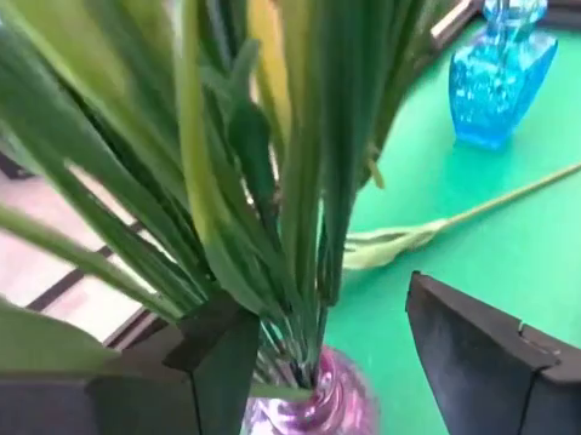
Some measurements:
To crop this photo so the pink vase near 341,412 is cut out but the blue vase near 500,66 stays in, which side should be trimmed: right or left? Left
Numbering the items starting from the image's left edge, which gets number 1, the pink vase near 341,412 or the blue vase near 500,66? The pink vase
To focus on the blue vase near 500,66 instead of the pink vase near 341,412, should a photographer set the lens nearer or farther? Farther
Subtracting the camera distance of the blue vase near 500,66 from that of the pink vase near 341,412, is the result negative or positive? Negative
